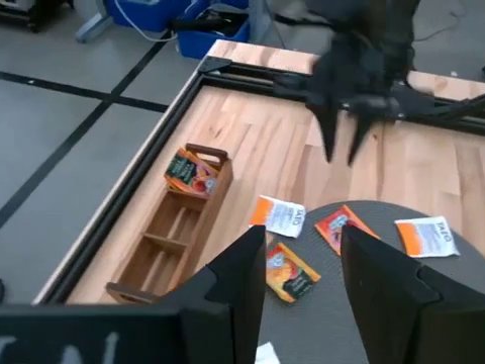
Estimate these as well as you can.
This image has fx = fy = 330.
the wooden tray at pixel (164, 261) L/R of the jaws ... left
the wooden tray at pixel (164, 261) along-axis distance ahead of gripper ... 11.6 inches
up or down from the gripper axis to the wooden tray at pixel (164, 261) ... down
